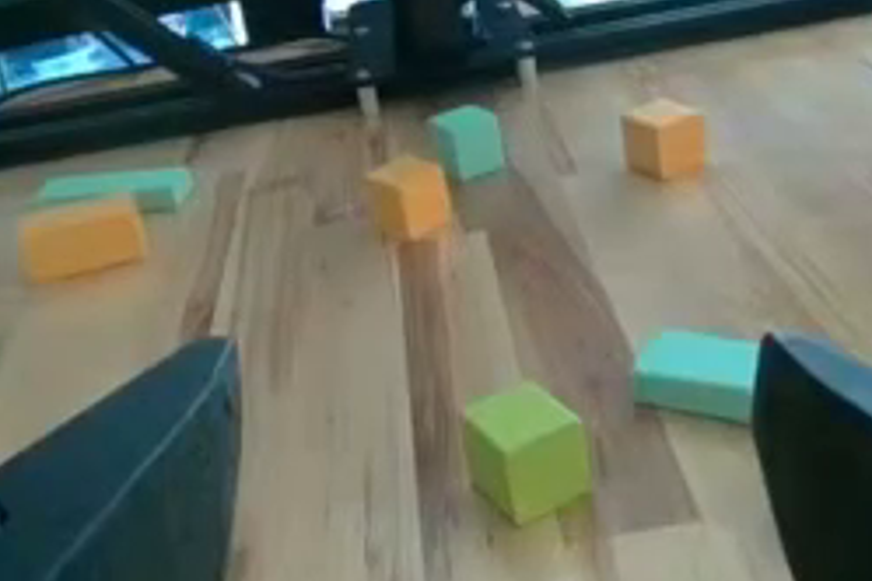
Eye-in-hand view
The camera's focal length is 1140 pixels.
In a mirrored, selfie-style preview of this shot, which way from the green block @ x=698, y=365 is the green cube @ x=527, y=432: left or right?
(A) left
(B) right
B
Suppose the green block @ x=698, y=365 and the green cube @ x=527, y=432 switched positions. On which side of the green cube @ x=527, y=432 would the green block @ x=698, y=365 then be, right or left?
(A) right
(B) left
B
